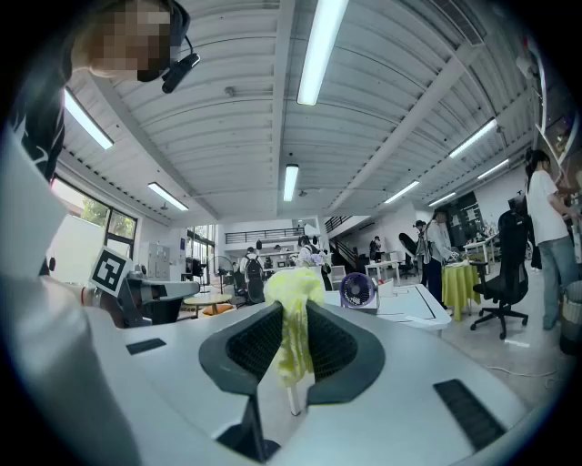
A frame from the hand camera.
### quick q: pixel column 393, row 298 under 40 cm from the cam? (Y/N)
N

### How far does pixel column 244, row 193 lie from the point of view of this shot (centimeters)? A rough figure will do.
311 cm

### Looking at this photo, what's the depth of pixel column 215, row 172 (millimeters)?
2278 mm

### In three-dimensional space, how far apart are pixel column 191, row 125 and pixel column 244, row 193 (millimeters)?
1907 mm

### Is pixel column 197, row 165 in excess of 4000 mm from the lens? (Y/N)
N

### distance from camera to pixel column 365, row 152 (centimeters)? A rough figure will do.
222 cm

